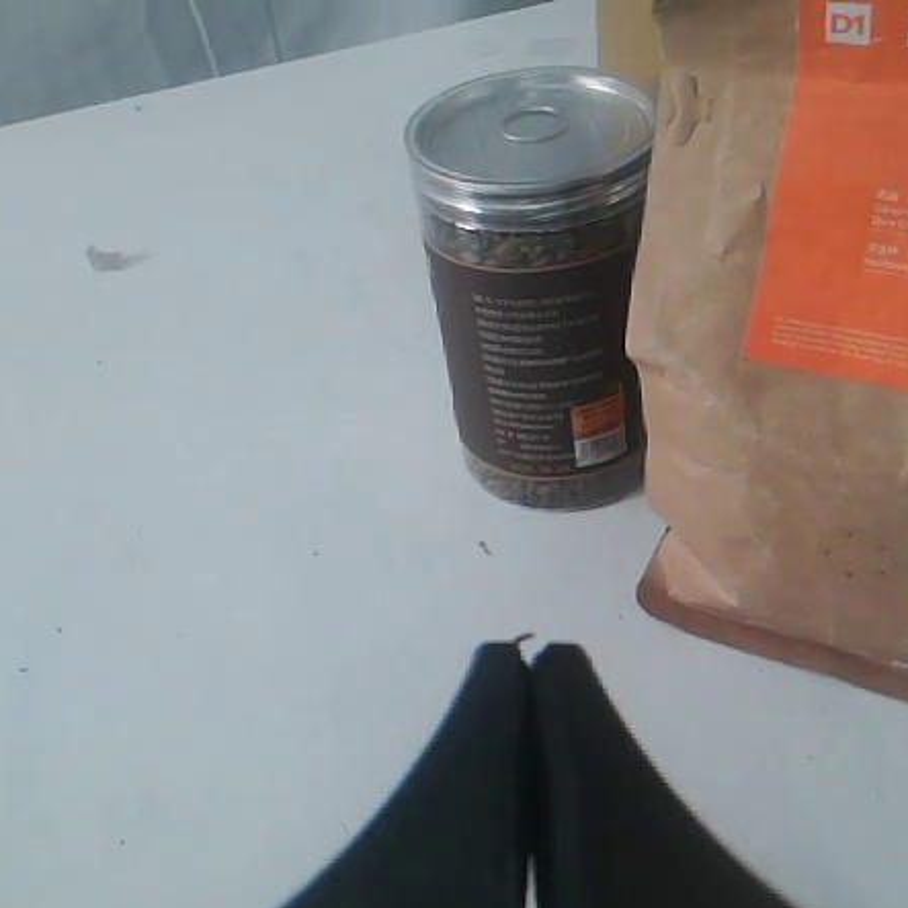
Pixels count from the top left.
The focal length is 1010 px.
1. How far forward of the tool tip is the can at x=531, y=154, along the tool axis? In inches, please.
Roughly 7.2 inches.
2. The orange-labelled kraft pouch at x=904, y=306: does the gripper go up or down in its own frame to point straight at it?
Up.
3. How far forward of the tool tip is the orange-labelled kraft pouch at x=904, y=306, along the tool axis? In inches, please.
Roughly 4.3 inches.
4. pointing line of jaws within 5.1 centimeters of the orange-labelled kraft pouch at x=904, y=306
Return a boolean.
False
